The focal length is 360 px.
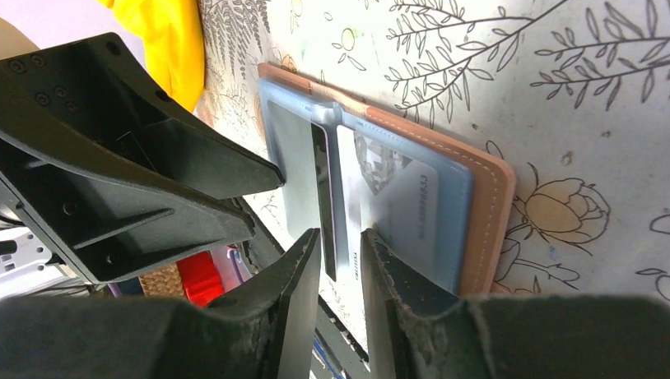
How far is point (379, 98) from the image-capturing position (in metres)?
0.126

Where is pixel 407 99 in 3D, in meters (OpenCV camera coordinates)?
(0.023, -0.029, 0.114)

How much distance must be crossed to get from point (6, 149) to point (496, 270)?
0.605 feet

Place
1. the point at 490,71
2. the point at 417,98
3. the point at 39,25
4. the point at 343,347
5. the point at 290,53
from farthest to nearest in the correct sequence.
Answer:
the point at 39,25 > the point at 343,347 > the point at 290,53 > the point at 417,98 > the point at 490,71

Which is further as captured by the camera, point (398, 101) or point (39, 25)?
point (39, 25)

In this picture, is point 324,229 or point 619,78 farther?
point 324,229

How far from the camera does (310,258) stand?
0.111 m

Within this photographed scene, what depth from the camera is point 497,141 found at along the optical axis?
91mm

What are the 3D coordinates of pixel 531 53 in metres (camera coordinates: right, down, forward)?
(0.043, -0.030, 0.076)

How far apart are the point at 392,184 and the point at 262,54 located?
12.5 cm

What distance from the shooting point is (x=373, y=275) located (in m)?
0.097

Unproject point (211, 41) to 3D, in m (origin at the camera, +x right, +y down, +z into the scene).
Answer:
(-0.097, -0.116, 0.279)

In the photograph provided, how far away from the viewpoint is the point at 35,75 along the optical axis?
16.2 cm

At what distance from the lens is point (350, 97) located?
13.8 centimetres

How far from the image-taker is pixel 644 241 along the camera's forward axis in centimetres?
6.9

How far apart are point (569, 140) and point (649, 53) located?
21 millimetres

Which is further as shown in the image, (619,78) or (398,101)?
(398,101)

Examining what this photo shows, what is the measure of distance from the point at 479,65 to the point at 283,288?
73mm

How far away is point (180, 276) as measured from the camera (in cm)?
83.3

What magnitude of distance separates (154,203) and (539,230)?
0.147m

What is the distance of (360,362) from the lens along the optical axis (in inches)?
9.08

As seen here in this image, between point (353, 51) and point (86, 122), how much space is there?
0.143 metres

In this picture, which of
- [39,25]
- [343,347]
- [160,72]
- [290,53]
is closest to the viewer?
[290,53]
